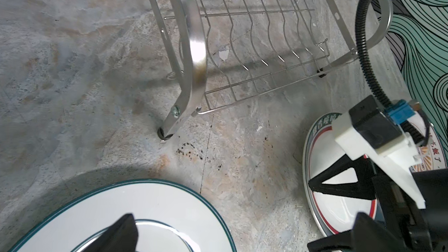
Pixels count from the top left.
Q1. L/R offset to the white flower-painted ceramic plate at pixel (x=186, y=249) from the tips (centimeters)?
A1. It's 5.8 centimeters to the left.

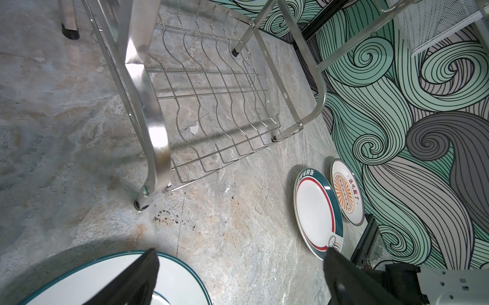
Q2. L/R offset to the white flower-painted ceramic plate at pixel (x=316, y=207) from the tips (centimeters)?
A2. It's 20.3 centimeters to the right.

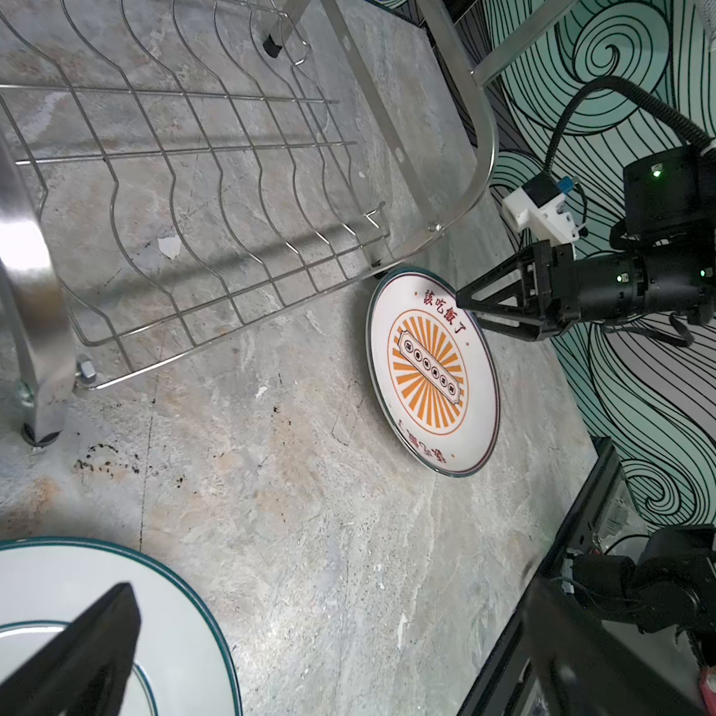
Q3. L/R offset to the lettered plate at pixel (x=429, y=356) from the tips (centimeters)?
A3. It's 10.8 centimeters to the right.

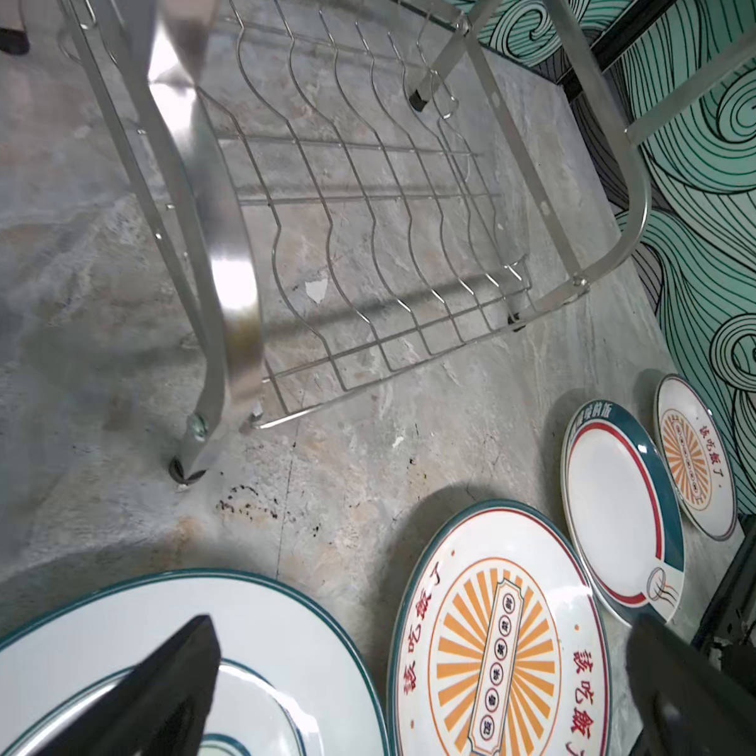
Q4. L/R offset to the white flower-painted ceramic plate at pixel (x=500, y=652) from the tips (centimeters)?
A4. It's 5.6 centimeters to the right.

